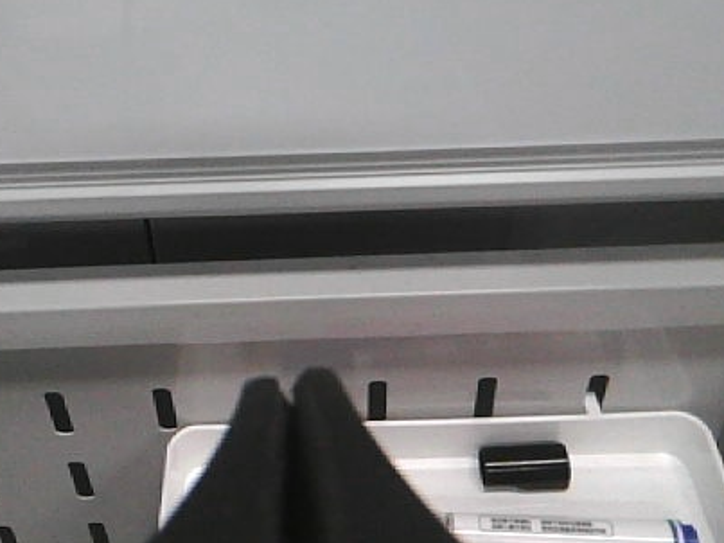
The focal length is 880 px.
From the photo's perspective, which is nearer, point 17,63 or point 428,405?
point 17,63

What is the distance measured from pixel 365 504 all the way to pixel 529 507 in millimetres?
254

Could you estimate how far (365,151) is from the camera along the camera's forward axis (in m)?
0.260

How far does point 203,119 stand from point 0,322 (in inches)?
3.99

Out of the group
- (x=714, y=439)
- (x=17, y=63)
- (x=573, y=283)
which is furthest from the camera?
(x=714, y=439)

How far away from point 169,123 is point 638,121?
0.136 metres

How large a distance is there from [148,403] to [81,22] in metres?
0.169

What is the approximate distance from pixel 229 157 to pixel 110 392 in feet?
0.426

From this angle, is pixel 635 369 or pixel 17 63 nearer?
pixel 17 63

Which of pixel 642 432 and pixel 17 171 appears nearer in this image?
pixel 17 171

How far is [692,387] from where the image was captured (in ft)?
1.143

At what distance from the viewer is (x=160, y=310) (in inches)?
11.18

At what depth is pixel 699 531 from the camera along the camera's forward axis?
1.053ft

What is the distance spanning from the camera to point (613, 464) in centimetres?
33.9

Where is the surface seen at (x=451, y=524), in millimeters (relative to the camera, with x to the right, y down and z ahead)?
(30, 86, 314)

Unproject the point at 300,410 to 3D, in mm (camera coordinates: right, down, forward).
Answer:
(-7, 16, 102)

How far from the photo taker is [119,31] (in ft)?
0.723

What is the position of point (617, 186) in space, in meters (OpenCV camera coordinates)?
(0.079, -0.027, 0.280)

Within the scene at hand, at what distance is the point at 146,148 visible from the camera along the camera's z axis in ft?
0.806

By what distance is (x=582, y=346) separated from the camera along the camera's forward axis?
333 millimetres

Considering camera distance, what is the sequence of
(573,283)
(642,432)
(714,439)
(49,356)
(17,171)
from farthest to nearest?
(714,439)
(642,432)
(49,356)
(573,283)
(17,171)

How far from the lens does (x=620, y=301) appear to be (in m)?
0.300

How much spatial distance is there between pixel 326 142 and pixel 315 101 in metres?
0.014
